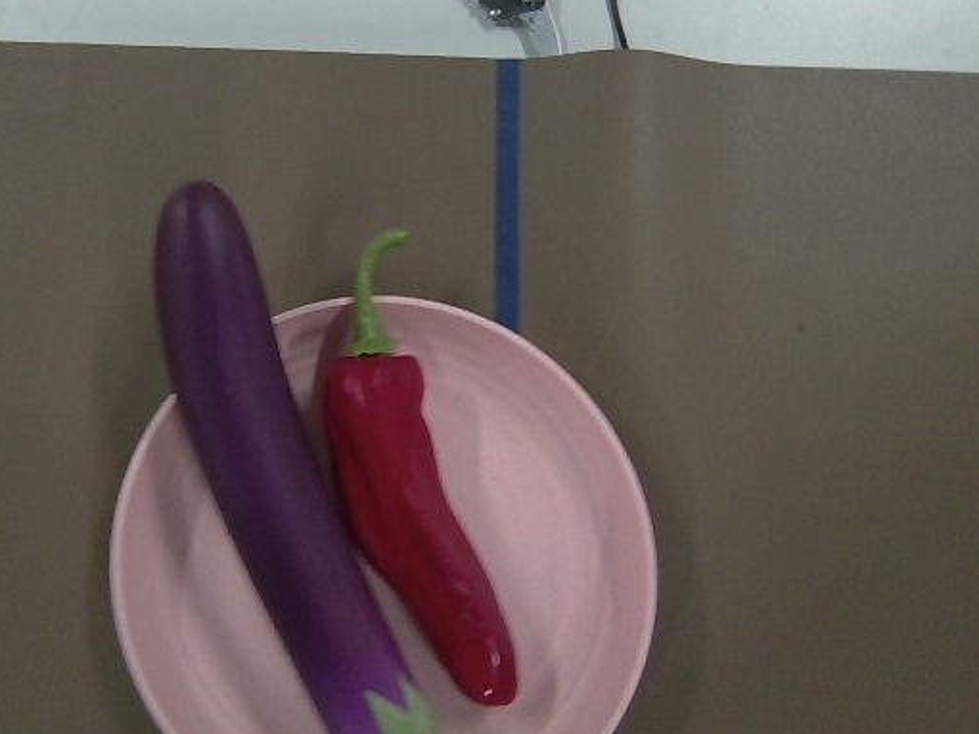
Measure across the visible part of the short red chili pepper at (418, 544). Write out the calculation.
Physical span: about 14.4 cm
Opposite edges: (354, 295), (454, 681)
Apparent span = sqrt((454 - 354)^2 + (681 - 295)^2) = 399 px
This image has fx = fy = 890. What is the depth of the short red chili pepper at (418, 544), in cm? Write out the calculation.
Depth = focal length * physical span / apparent span = 890 * 14.4 / 399 = 32.1 cm
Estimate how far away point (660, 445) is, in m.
0.360
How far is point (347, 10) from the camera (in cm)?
51.2
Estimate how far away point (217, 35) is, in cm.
51.1
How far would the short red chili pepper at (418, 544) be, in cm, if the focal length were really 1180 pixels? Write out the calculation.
Depth = focal length * physical span / apparent span = 1180 * 14.4 / 399 = 42.6 cm
